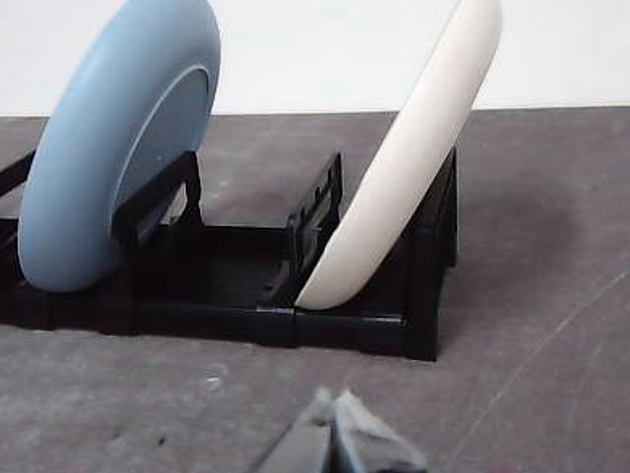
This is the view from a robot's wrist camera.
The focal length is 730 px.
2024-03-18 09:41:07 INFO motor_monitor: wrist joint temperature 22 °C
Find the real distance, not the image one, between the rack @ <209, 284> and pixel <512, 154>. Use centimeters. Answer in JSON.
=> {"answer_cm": 31.2}
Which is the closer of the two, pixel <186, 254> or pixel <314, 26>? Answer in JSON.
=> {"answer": "pixel <186, 254>"}
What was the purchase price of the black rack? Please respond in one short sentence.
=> The price of the rack cannot be determined from the photo.
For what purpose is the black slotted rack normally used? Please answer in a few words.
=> Holding dishes upright
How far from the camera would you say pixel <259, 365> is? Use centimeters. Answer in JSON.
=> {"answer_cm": 39.3}
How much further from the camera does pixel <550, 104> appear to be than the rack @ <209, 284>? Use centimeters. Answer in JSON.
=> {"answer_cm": 28.0}
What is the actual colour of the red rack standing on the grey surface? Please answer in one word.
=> Black
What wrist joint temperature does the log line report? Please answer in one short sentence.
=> The reported wrist joint temperature is 22 °C.
